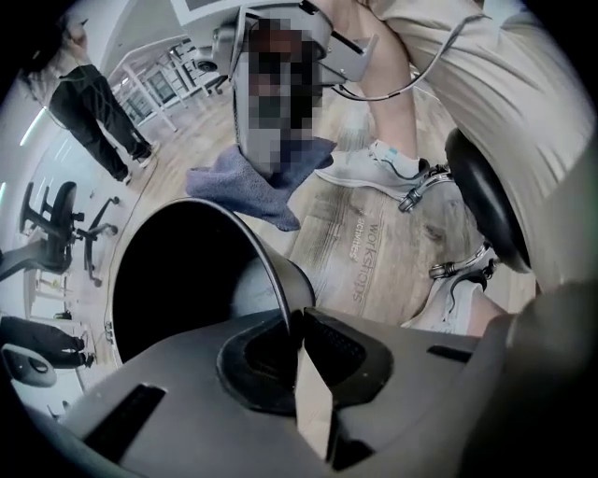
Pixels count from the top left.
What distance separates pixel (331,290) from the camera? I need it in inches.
11.6
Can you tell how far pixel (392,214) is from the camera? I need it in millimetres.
329
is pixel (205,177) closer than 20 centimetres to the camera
yes
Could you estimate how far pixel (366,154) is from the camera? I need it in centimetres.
29.2
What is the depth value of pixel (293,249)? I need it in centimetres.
33.7
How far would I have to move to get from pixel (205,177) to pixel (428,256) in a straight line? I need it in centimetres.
44.8
